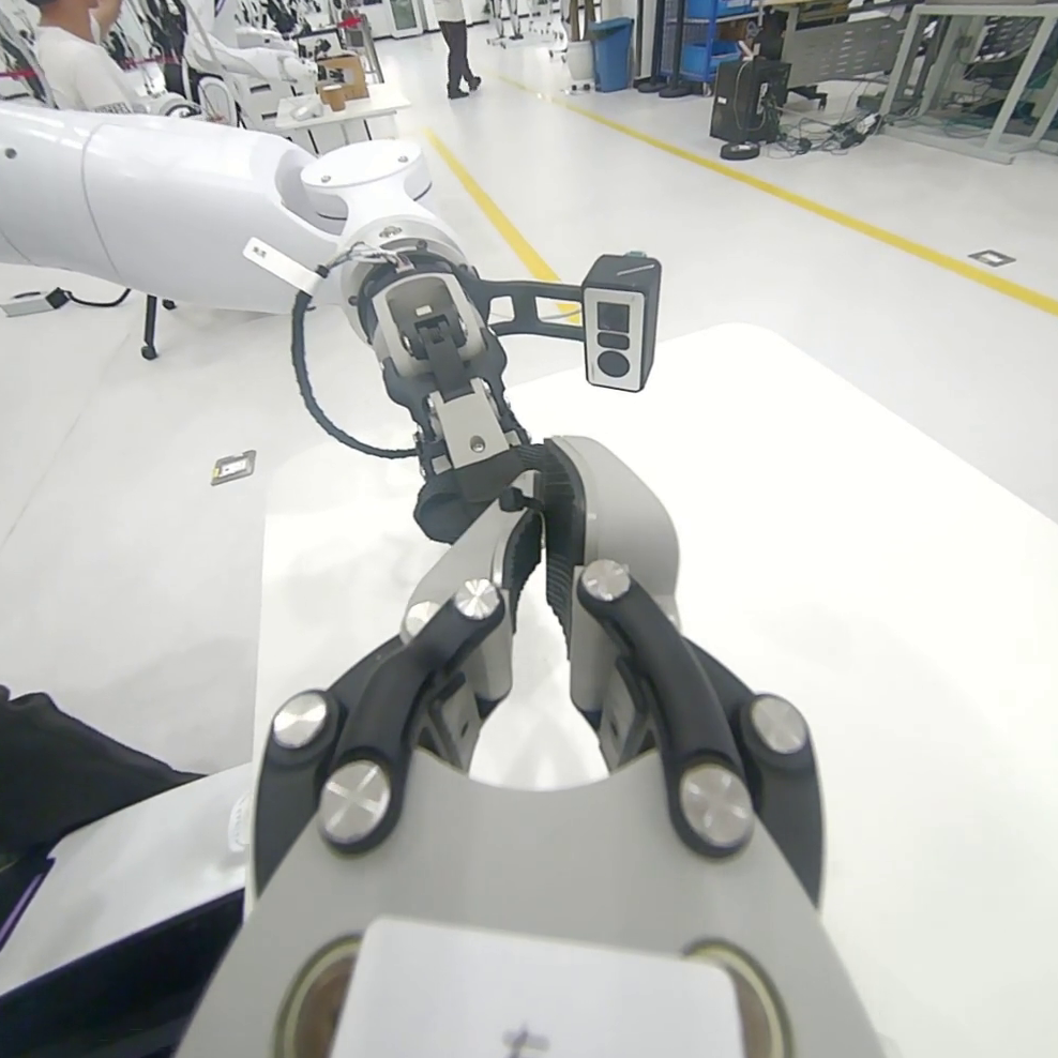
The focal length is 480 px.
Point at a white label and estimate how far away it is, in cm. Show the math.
Position in the image: (433, 994)
Endpoints: (349, 992), (734, 992)
Size in pixels = 734 - 349 = 385 px
Physical size ≈ 3.4 cm
Depth = focal length · physical size / size in pixels = 480 · 3.4 / 385 = 4.2 cm
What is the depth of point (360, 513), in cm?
43.3
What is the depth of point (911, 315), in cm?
173.6
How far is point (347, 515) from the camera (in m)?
0.432
